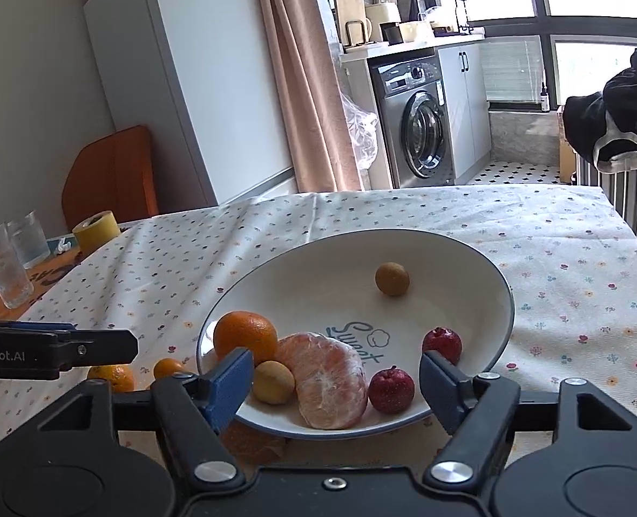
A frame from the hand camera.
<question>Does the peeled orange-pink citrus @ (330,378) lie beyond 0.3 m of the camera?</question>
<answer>No.</answer>
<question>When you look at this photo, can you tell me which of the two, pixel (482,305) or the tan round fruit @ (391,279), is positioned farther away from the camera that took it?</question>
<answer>tan round fruit @ (391,279)</answer>
